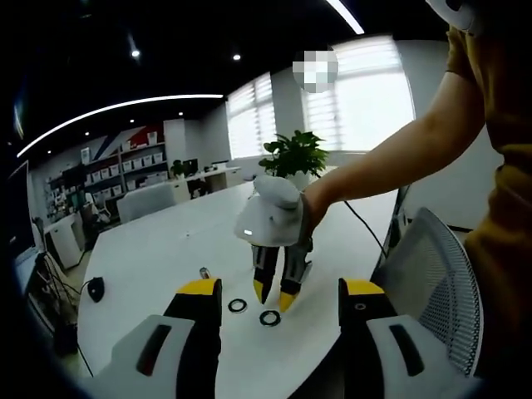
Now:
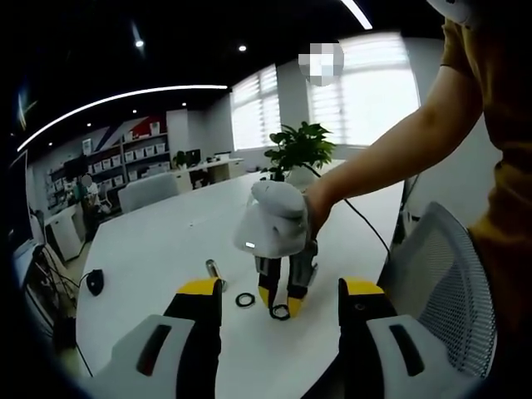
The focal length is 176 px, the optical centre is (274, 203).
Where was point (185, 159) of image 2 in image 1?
[183, 168]
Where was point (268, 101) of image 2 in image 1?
[263, 110]
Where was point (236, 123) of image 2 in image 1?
[232, 132]
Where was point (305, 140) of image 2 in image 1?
[299, 149]
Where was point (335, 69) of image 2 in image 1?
[329, 76]
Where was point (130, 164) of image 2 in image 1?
[129, 173]
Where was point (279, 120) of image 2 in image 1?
[275, 128]
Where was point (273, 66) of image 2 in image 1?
[267, 75]
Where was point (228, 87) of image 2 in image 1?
[223, 96]
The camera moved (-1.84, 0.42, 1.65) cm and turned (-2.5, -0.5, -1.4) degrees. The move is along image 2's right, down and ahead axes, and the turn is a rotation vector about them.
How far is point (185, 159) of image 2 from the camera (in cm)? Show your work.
Same point in image 1: (183, 168)
Lens distortion: too large to triangulate
Depth: about 283.5 cm
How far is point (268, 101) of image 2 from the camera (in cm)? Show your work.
Same point in image 1: (263, 110)
Lens distortion: too large to triangulate
Depth: about 300.7 cm
